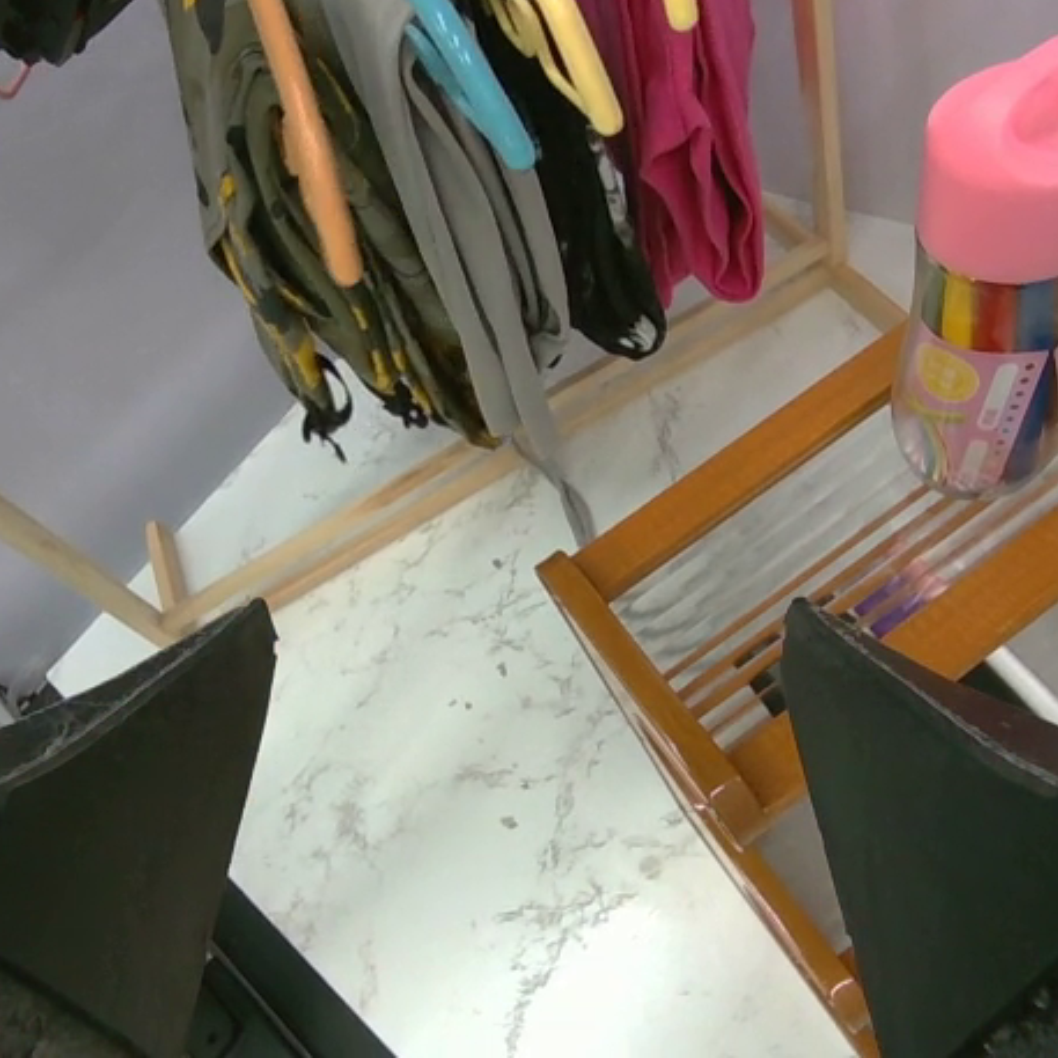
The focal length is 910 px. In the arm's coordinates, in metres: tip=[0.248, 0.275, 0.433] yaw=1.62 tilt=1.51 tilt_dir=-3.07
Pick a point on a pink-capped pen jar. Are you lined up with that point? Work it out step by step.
Pink-capped pen jar: pixel (1015, 251)
Where the gripper would land if it went straight down: (775, 1003)
Error right in the image ≈ 0.103 m
Error up in the image ≈ 0.086 m
Image right, in the arm's axes = (cos(yaw), sin(yaw)) = (cos(1.62), sin(1.62)) = (-0.049, 0.999)
Image up, in the arm's axes = (-sin(yaw), cos(yaw)) = (-0.999, -0.049)
Move = error right · image right + error up · image up = 0.103 · (-0.049, 0.999) + 0.086 · (-0.999, -0.049) = (-0.091, 0.099) m
New position = tip + move = (0.248, 0.275) + (-0.091, 0.099) = (0.157, 0.374) m
Length of the move = √((-0.091)² + 0.099²) = 0.134 m
Lined up (within 0.02 m)? 0.134 ≥ 0.02, so no
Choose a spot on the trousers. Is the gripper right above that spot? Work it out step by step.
Trousers: pixel (297, 295)
Where the gripper would land if it went straight down: (775, 1003)
Error right in the image ≈ -0.160 m
Error up in the image ≈ 0.283 m
Image right, in the arm's axes = (cos(yaw), sin(yaw)) = (cos(1.62), sin(1.62)) = (-0.049, 0.999)
Image up, in the arm's axes = (-sin(yaw), cos(yaw)) = (-0.999, -0.049)
Move = error right · image right + error up · image up = -0.160 · (-0.049, 0.999) + 0.283 · (-0.999, -0.049) = (-0.275, -0.174) m
New position = tip + move = (0.248, 0.275) + (-0.275, -0.174) = (-0.027, 0.101) m
Length of the move = √((-0.275)² + (-0.174)²) = 0.325 m
Lined up (within 0.02 m)? 0.325 ≥ 0.02, so no
